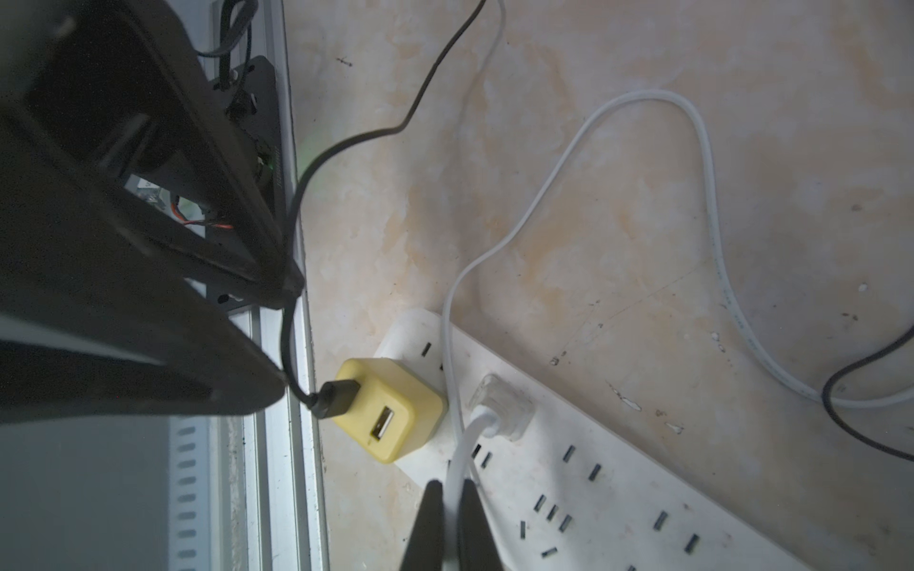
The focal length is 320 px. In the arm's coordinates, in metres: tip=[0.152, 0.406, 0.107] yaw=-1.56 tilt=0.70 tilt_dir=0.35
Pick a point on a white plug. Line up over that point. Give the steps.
White plug: at (502, 405)
Where the gripper would land: (487, 439)
Gap right in the image ≈ 0.007 m
Gap up in the image ≈ 0.014 m
Image right, in the arm's axes = (cos(yaw), sin(yaw)) = (cos(-1.56), sin(-1.56)) = (0.011, -1.000)
Image up, in the arm's axes = (-sin(yaw), cos(yaw)) = (1.000, 0.011)
Move = gap right × image right + gap up × image up = 0.007 × (0.011, -1.000) + 0.014 × (1.000, 0.011) = (0.014, -0.007) m
New position = tip + move = (0.152, 0.406) + (0.014, -0.007) = (0.166, 0.399) m
Length of the move = √(0.014² + (-0.007)²) = 0.016 m
Already lined up (within 0.02 m)? 0.016 < 0.02, so yes
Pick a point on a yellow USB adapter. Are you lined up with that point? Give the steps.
Yellow USB adapter: at (390, 409)
Where the gripper would land: (487, 439)
Gap right in the image ≈ -0.035 m
Gap up in the image ≈ 0.014 m
Image right, in the arm's axes = (cos(yaw), sin(yaw)) = (cos(-1.56), sin(-1.56)) = (0.011, -1.000)
Image up, in the arm's axes = (-sin(yaw), cos(yaw)) = (1.000, 0.011)
Move = gap right × image right + gap up × image up = -0.035 × (0.011, -1.000) + 0.014 × (1.000, 0.011) = (0.014, 0.035) m
New position = tip + move = (0.152, 0.406) + (0.014, 0.035) = (0.166, 0.441) m
Length of the move = √(0.014² + 0.035²) = 0.038 m
Lined up (within 0.02 m)? 0.038 ≥ 0.02, so no
